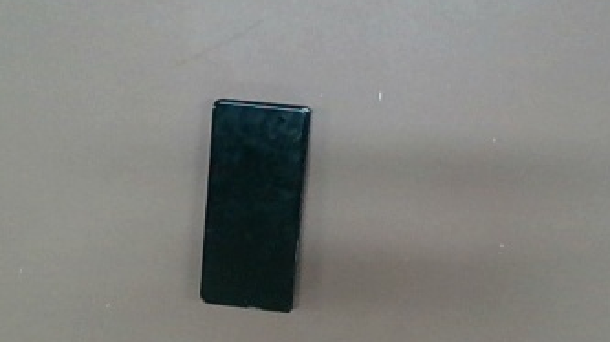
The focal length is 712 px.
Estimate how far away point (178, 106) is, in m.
0.53
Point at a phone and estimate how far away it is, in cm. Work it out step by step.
Pixel: (255, 203)
Edge pixels: (246, 305), (262, 103)
Apparent span = sqrt((262 - 246)^2 + (305 - 103)^2) = 203 px
Actual span ≈ 15.5 cm
Depth = focal length * actual span / apparent span = 712 * 15.5 / 203 = 54.4 cm
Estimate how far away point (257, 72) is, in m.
0.52
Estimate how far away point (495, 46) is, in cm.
51.3
